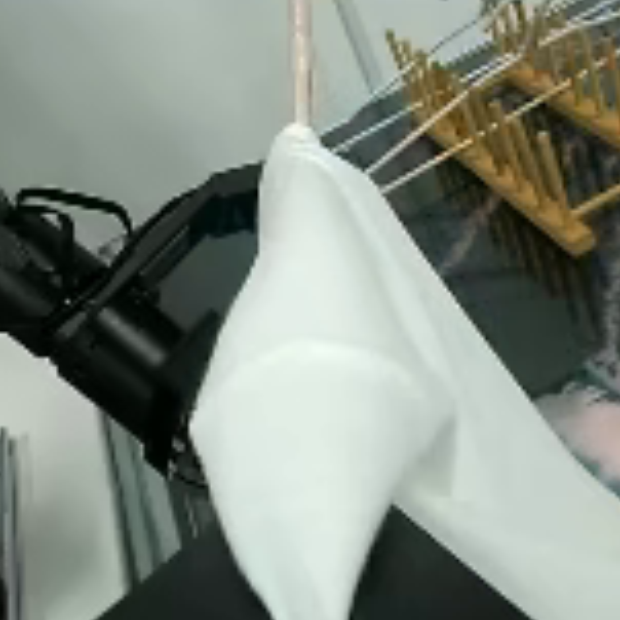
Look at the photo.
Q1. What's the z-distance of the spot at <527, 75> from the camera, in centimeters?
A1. Approximately 96.6 cm

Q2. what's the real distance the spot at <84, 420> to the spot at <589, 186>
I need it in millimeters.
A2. Approximately 477 mm

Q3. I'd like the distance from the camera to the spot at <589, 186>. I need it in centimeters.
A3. Approximately 80.0 cm

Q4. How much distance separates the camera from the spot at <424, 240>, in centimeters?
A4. Approximately 83.4 cm

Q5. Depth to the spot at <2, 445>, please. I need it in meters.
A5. Approximately 0.830 m

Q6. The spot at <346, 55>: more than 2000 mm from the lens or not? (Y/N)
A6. N

